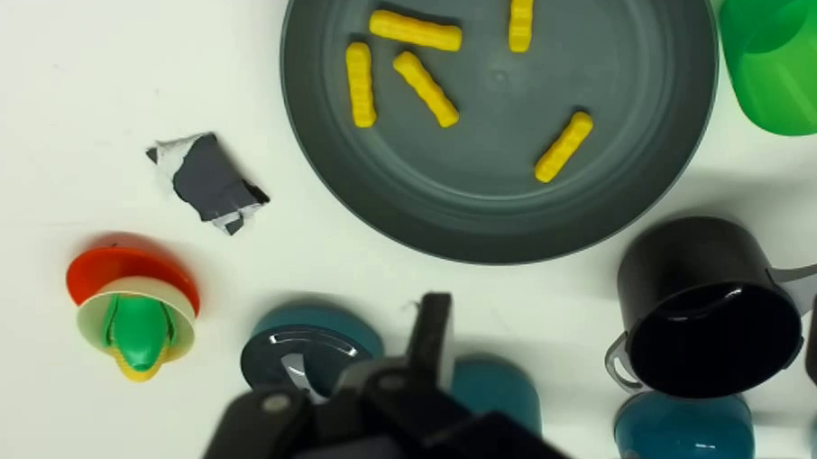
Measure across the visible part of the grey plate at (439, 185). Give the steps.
Physical size: about 25.3 cm
Opposite edges: (283, 83), (715, 83)
Size in the image = 715 - 283 = 432 px
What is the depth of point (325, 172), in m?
0.425
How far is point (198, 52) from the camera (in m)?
0.407
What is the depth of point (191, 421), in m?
0.628
